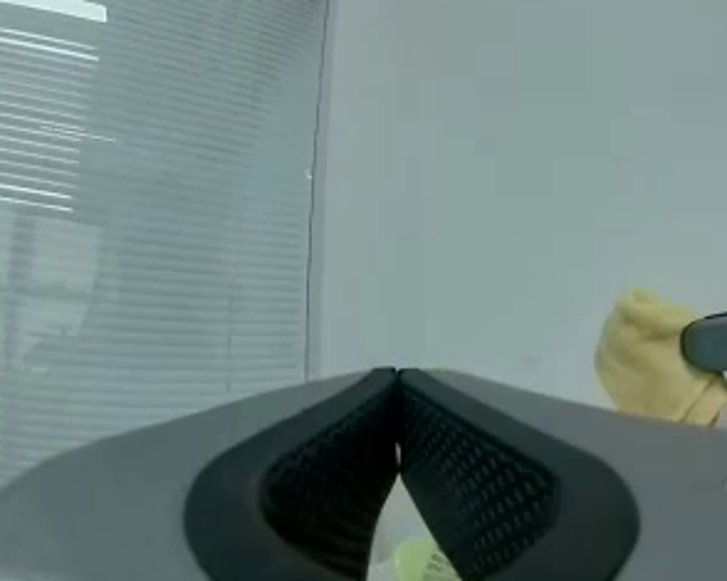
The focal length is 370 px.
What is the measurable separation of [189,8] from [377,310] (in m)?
0.798

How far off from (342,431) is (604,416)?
0.058 m

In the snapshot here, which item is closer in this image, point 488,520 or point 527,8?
point 488,520

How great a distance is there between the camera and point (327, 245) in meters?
0.787

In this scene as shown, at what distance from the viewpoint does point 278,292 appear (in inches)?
29.61

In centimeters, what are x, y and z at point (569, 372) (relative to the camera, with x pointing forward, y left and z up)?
(57.4, -33.2, -14.7)

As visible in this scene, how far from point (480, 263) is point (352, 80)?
0.538 metres

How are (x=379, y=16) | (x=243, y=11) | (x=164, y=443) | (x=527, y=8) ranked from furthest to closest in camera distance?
1. (x=379, y=16)
2. (x=243, y=11)
3. (x=527, y=8)
4. (x=164, y=443)

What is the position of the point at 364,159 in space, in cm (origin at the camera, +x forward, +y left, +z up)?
(82.5, 0.0, 30.1)

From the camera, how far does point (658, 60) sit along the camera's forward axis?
39.0 centimetres

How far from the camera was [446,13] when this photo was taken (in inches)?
30.81

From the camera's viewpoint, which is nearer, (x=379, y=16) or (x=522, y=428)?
(x=522, y=428)

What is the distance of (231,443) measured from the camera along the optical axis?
0.077 meters

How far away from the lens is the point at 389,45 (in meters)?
0.860

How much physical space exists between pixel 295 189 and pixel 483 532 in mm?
757

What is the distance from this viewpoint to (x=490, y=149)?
689 mm

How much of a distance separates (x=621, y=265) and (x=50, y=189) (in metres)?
0.953

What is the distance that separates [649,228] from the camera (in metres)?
0.449

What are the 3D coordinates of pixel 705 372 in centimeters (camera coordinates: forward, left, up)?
(17.0, -19.1, -5.9)

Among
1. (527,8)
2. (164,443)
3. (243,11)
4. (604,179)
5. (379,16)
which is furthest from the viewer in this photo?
(379,16)

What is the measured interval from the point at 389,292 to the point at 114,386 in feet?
1.863

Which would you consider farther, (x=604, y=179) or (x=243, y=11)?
(x=243, y=11)

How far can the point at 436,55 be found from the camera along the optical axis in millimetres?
818
